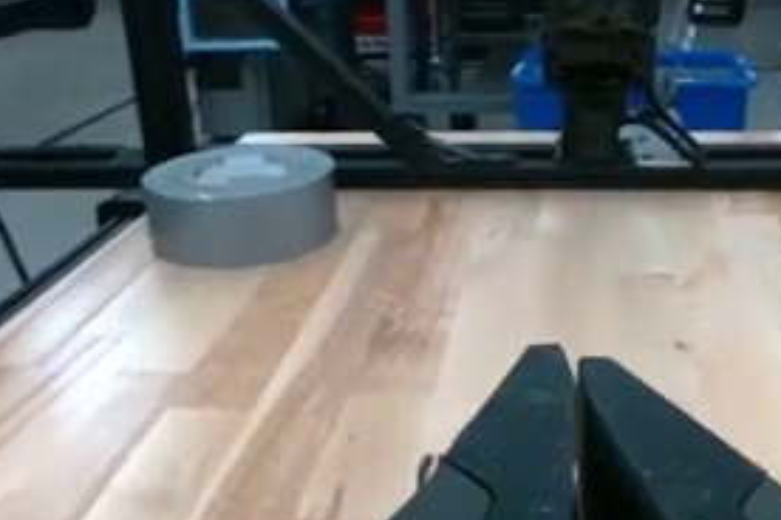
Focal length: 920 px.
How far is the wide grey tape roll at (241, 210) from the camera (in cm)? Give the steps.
Physical size ≈ 12.7 cm
Edges: (148, 221), (332, 190)
Size in pixels = √((332 - 148)² + (221 - 190)²) = 187 px
Depth = focal length × physical size / size in pixels = 920 × 12.7 / 187 = 62.5 cm
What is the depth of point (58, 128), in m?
3.989
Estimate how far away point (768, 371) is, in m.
0.472
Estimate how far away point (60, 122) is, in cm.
408.9
